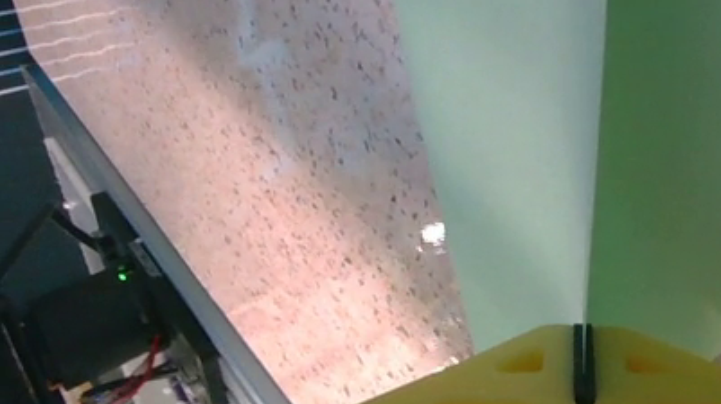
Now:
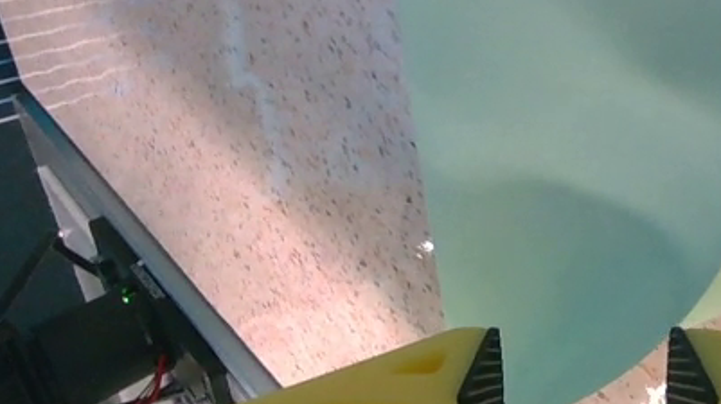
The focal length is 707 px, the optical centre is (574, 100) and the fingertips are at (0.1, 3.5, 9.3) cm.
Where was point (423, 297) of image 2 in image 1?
[407, 300]
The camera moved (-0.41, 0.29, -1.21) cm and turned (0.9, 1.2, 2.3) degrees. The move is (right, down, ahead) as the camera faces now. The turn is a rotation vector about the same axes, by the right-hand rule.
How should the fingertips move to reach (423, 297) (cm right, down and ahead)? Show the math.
Match in image 1: (407, 300)
Lens distortion: small
Corrected for the turn = (407, 300) rotated by (-0.9, -1.2, -2.3) degrees = (399, 320)
Disparity in x = 399 - 423 = -24 px
Pixels from centre = 399 - 574 = -175 px
Depth = (focal length * move right - pixels from centre * move ahead) / disparity = (707 * (-0.41) - (-175) * (-1.21)) / (-24) = (-289.87 - 211.75) / (-24) = -501.62 / (-24) = 20.9 cm
Right of the camera = (x - centre x) * depth / focal length = (423 - 574) * 20.9 / 707 = -4.5 cm
Down from the camera = (y - centre y) * depth / focal length = (297 - 100) * 20.9 / 707 = 5.8 cm
Offset = (right, down, depth) - fingertips = (-4.5, 5.8, 20.9) - (0.1, 3.5, 9.3) = (-4.6, 2.3, 11.6) cm
Between the fingers? no
